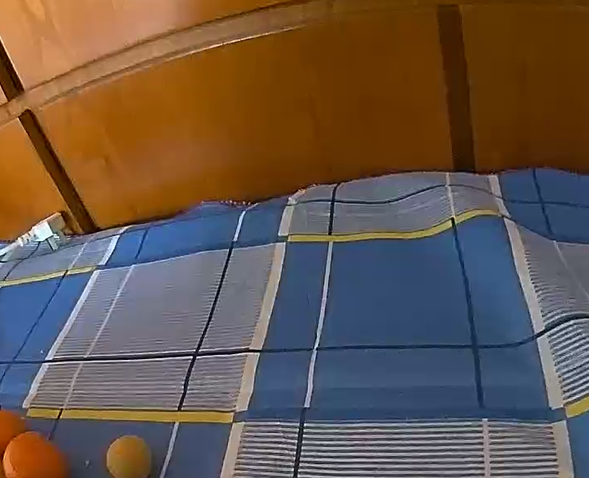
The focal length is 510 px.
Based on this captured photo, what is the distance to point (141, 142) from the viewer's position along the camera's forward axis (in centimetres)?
46.3

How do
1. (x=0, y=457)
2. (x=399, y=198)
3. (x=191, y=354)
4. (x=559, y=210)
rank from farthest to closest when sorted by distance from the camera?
(x=399, y=198) → (x=559, y=210) → (x=191, y=354) → (x=0, y=457)

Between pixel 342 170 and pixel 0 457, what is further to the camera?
pixel 342 170

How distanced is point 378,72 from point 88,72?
255 millimetres

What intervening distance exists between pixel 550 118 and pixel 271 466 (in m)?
0.36

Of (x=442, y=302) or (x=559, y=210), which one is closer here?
(x=442, y=302)

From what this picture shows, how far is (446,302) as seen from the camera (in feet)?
0.99

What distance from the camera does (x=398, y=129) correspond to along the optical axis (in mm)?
425

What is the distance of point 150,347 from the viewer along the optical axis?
0.34m

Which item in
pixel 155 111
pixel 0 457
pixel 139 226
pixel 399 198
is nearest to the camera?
pixel 0 457

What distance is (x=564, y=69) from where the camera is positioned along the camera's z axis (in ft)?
1.19

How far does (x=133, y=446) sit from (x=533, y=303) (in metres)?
0.24

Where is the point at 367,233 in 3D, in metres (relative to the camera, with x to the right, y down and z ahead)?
(0.054, -0.005, 0.380)

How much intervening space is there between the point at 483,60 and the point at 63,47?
35.6cm

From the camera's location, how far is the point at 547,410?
22.5cm

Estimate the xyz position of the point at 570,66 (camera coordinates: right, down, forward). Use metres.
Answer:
(0.224, -0.158, 0.361)

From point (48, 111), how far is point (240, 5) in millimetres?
215

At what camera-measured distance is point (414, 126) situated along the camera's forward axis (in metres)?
0.42

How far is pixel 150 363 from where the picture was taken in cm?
32.2

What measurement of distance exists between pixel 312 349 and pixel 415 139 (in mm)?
224

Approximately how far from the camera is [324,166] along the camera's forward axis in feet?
1.50

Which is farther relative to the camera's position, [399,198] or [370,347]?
[399,198]

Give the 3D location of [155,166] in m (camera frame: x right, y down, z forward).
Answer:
(-0.132, -0.074, 0.477)
